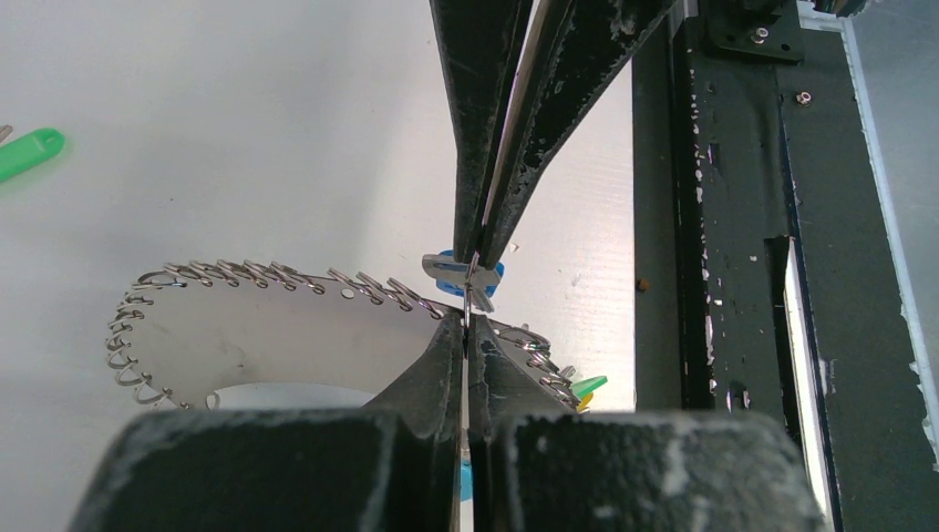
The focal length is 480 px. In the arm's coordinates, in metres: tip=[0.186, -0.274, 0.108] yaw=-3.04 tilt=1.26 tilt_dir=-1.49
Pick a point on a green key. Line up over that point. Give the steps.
Green key: at (33, 149)
Where the gripper would land: (453, 375)
Error right in the image ≈ -0.230 m
Error up in the image ≈ 0.117 m
Image right, in the arm's axes = (cos(yaw), sin(yaw)) = (cos(-3.04), sin(-3.04)) = (-0.995, -0.101)
Image up, in the arm's axes = (-sin(yaw), cos(yaw)) = (0.101, -0.995)
Move = error right × image right + error up × image up = -0.230 × (-0.995, -0.101) + 0.117 × (0.101, -0.995) = (0.241, -0.093) m
Target = tip + move = (0.186, -0.274) + (0.241, -0.093) = (0.427, -0.367) m
Distance to move = √(0.241² + (-0.093)²) = 0.258 m
Lined up to begin with (within 0.02 m)? 0.258 ≥ 0.02, so no
